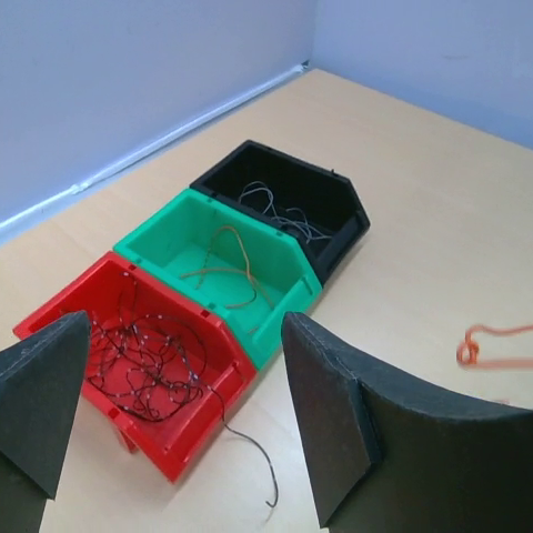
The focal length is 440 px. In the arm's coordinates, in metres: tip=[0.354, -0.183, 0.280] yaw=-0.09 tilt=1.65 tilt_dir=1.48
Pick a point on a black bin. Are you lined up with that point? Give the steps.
Black bin: at (305, 189)
Going straight down, the gripper lands at: (211, 522)
Offset right in the picture: about 0.123 m
Offset up in the picture: about 0.344 m
Picture right, in the arm's axes = (cos(yaw), sin(yaw)) = (cos(-0.09), sin(-0.09)) = (0.996, -0.090)
Picture up, in the arm's axes = (-sin(yaw), cos(yaw)) = (0.090, 0.996)
Move = offset right * picture right + offset up * picture up = 0.123 * (0.996, -0.090) + 0.344 * (0.090, 0.996) = (0.153, 0.332) m
Target = tip + move = (0.354, -0.183) + (0.153, 0.332) = (0.507, 0.149) m
Length of the move = sqrt(0.153^2 + 0.332^2) = 0.366 m
Lined up (within 0.02 m)? 0.366 >= 0.02, so no
